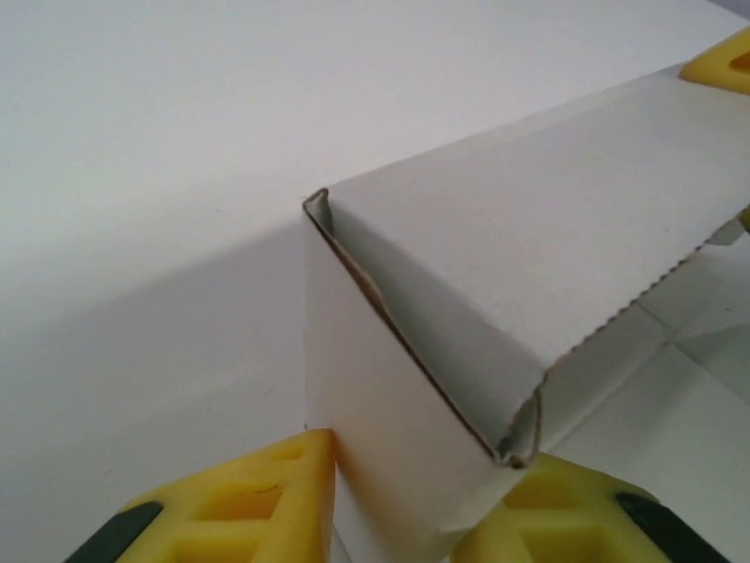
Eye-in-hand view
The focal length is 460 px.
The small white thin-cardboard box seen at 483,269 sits 5.3 cm from the gripper's fingertips.
